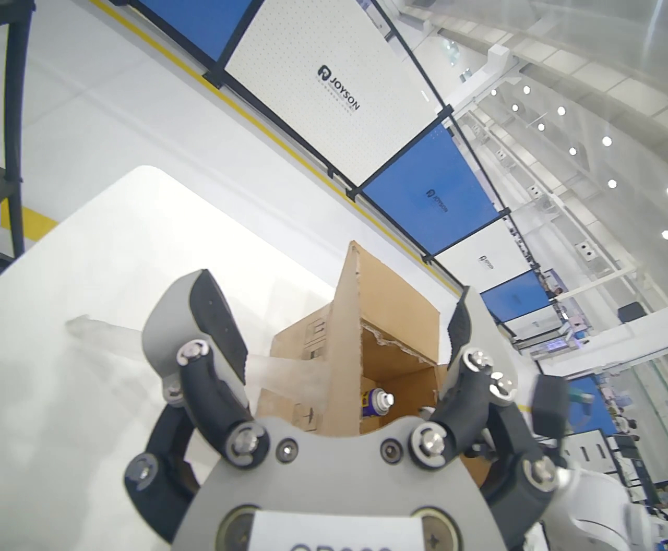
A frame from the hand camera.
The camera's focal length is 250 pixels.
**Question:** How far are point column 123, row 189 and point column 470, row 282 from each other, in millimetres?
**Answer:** approximately 4029 millimetres

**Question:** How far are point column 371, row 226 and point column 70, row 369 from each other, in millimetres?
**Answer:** approximately 2530 millimetres

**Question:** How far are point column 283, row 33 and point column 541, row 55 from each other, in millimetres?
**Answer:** approximately 9310 millimetres

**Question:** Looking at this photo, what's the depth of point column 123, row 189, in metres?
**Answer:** approximately 0.380 metres

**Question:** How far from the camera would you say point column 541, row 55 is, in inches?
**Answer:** approximately 255.5 inches

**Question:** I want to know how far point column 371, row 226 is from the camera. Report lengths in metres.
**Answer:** approximately 2.622 metres

